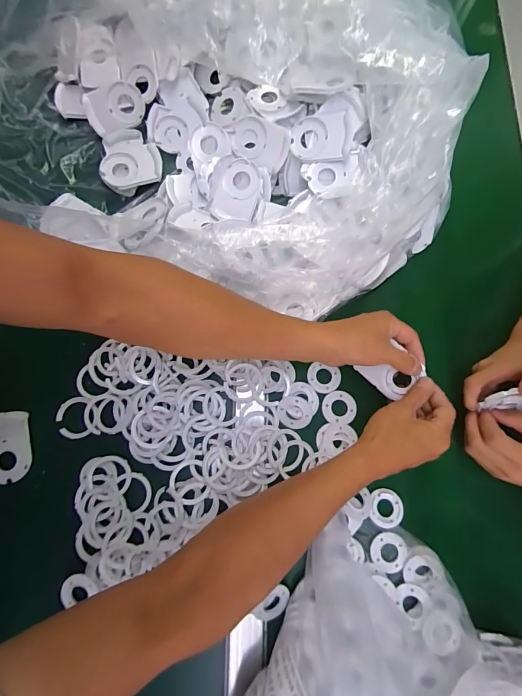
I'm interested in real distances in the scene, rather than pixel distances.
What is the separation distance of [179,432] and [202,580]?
6.43 inches

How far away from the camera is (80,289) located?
28.3 cm

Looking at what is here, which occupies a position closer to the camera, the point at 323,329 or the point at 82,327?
the point at 82,327

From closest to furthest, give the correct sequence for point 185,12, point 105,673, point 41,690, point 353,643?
point 41,690, point 105,673, point 353,643, point 185,12

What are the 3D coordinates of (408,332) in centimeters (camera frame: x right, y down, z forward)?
(17.5, -1.8, 41.6)

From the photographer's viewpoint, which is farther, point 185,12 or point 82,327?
point 185,12

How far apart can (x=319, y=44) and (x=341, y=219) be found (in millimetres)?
260

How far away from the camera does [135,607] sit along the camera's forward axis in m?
0.276

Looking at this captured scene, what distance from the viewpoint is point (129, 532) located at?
0.405 meters

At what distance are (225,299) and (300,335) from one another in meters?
0.089

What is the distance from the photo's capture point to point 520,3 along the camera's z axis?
38.70 inches

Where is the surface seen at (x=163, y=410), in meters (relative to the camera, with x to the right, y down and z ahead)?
(-0.121, 0.077, 0.435)

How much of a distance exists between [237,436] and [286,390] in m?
0.085

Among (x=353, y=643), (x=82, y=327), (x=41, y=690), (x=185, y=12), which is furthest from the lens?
(x=185, y=12)

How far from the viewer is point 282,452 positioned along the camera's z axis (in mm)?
436

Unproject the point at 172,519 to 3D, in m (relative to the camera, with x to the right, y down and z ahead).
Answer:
(-0.107, 0.208, 0.426)

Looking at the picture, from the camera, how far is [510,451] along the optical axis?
0.377 m

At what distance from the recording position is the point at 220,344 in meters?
0.353

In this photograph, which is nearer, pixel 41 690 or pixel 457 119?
pixel 41 690

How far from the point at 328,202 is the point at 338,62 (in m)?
0.185

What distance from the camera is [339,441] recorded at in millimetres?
443

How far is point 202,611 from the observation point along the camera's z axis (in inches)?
11.38

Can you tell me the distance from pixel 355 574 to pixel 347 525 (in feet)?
0.158
